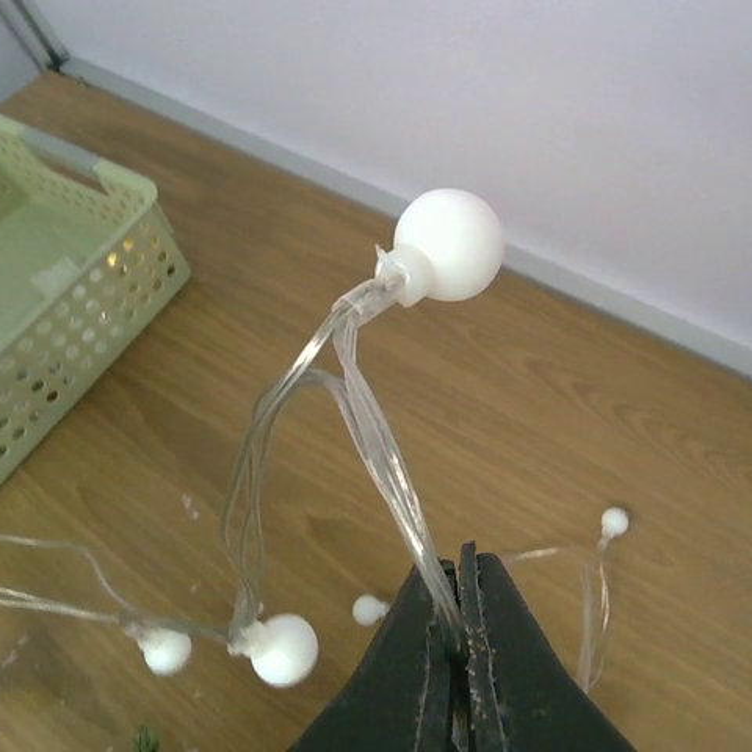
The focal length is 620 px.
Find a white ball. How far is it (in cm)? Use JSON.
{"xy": [282, 650], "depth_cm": 33.1}
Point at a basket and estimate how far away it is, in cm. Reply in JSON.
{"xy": [80, 282], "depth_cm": 38.1}
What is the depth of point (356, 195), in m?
0.528
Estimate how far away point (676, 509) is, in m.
0.368
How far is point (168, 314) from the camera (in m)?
0.461
